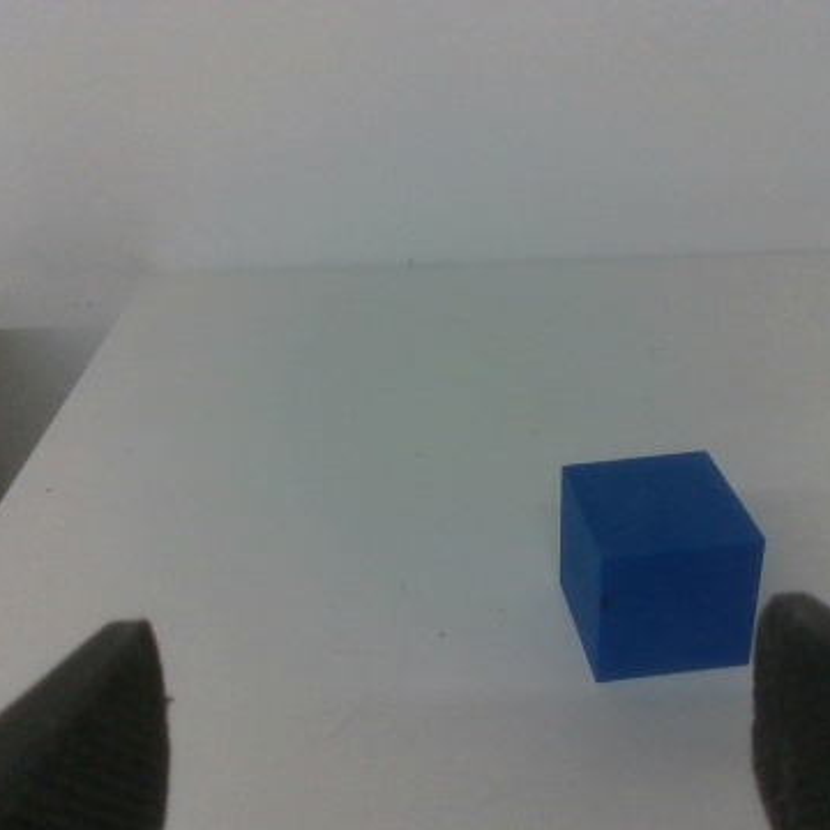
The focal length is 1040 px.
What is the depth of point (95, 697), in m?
0.096
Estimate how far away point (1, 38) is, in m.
0.583
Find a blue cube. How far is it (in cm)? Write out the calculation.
Pixel: (660, 538)
Edge pixels: (651, 456), (674, 672)
Size in the image = √((674 − 651)² + (672 − 456)²) = 217 px
True size ≈ 6.9 cm
Distance = focal length × true size ÷ size in the image = 1040 × 6.9 ÷ 217 = 33.1 cm
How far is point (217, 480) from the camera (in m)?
0.447
